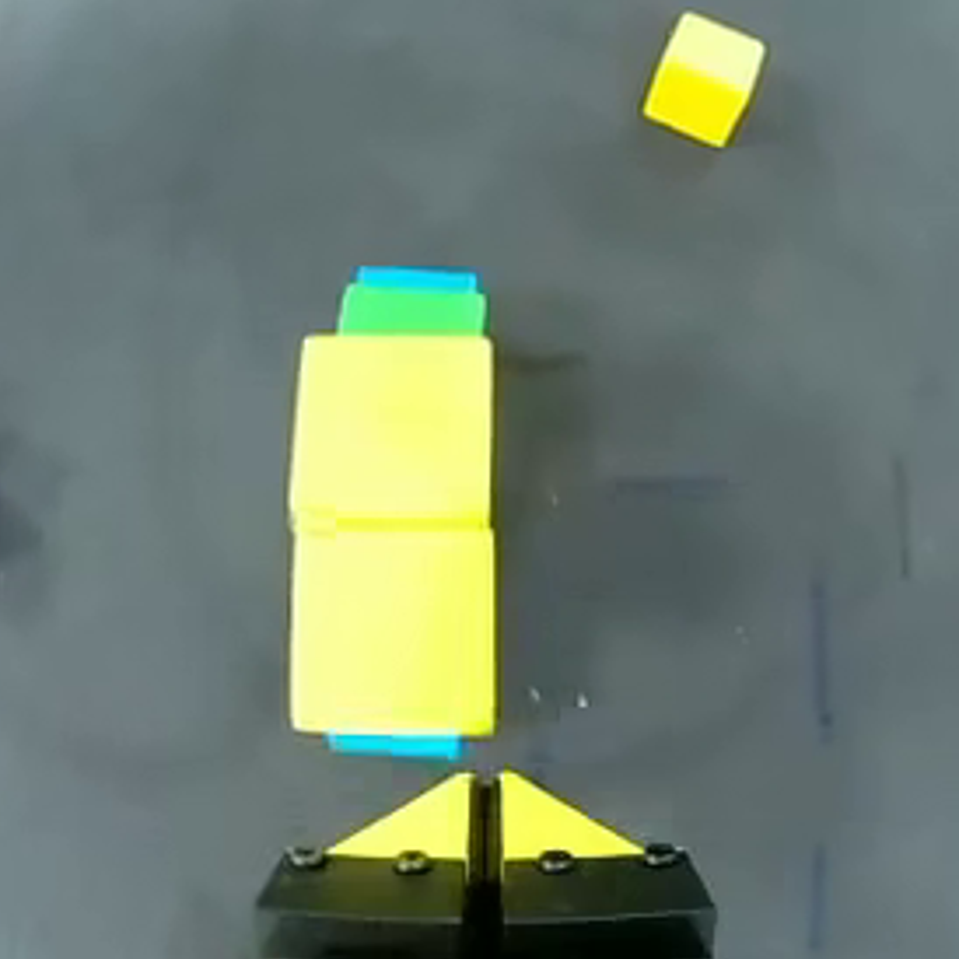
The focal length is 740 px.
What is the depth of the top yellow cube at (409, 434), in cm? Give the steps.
Actual span ≈ 3.0 cm
Edge pixels: (295, 434), (491, 434)
Span in pixels = 491 - 295 = 196 px
Depth = focal length * actual span / span in pixels = 740 * 3.0 / 196 = 11.3 cm
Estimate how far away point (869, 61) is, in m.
0.244
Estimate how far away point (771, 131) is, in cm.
23.1
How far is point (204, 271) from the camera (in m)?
0.208
